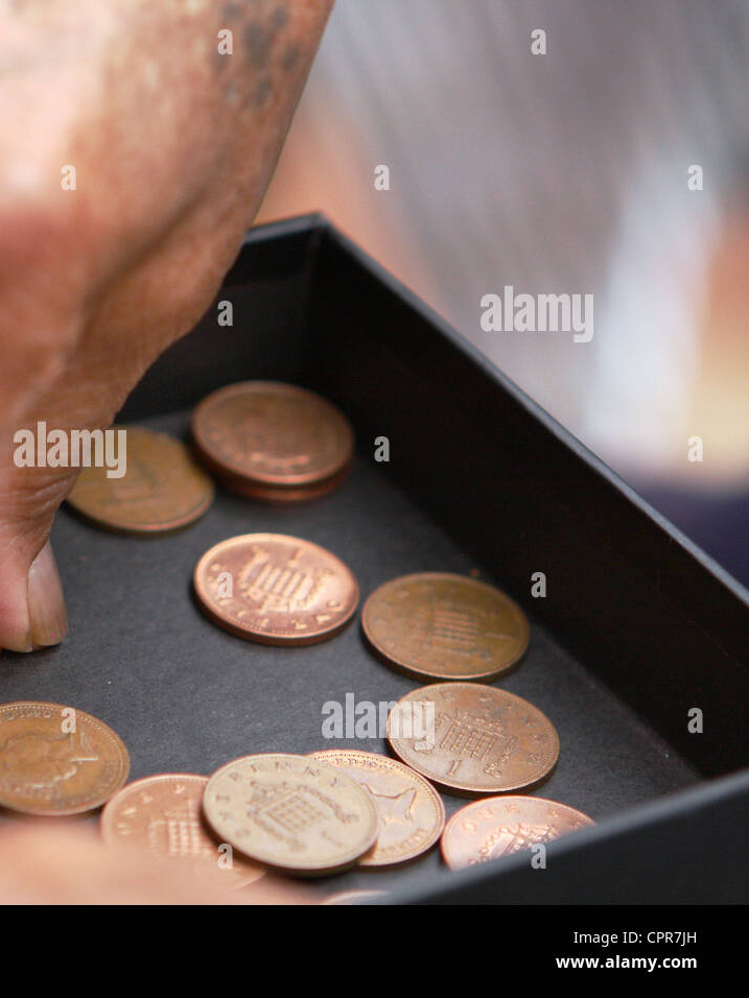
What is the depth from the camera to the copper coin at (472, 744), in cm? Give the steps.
Edge pixels: (386, 738), (558, 738)
True size across the line of sight ~ 2.0 cm
Size in pixels = 558 - 386 = 172 px
Focal length ~ 5240 px
Depth = focal length * true size / size in pixels = 5240 * 2.0 / 172 = 60.9 cm
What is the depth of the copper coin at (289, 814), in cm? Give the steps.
Edge pixels: (203, 790), (377, 835)
True size across the line of sight ~ 2.0 cm
Size in pixels = sqrt((377 - 203)**2 + (835 - 790)**2) = 180 px
Depth = focal length * true size / size in pixels = 5240 * 2.0 / 180 = 58.2 cm
